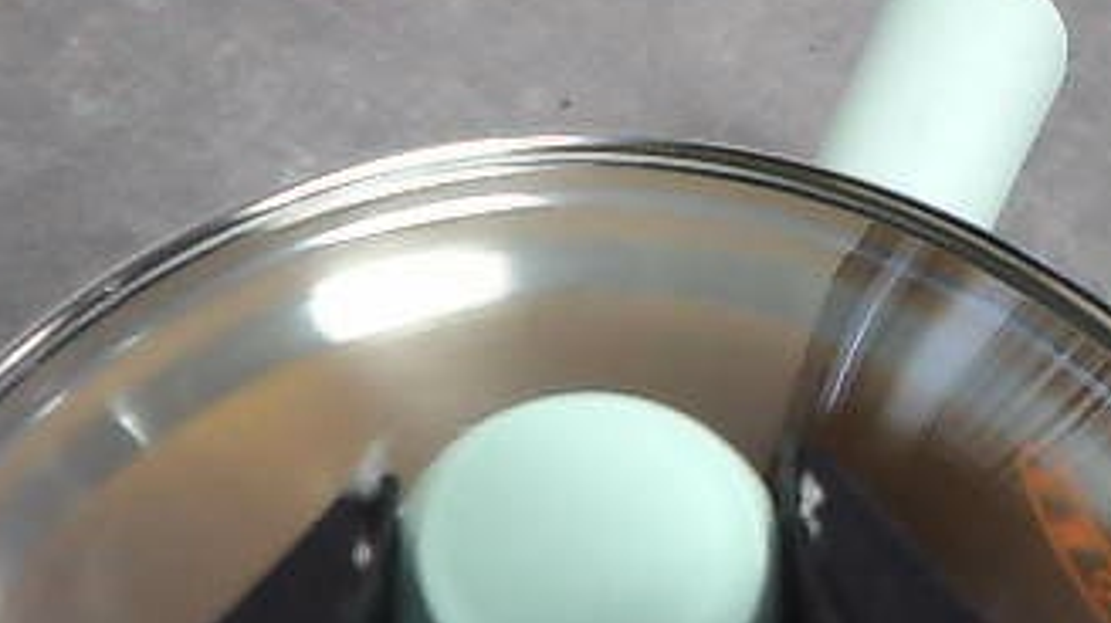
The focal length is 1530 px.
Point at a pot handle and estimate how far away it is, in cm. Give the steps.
Pixel: (950, 79)
Endpoints: (868, 44), (1044, 123)
Size in pixels = √((1044 - 868)² + (123 - 44)²) = 193 px
Actual size ≈ 3.1 cm
Distance = focal length × actual size / size in pixels = 1530 × 3.1 / 193 = 24.6 cm
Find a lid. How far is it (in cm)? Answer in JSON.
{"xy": [160, 452], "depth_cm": 16.6}
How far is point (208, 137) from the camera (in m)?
0.39
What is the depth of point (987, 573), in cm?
15.9
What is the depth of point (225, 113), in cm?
39.4
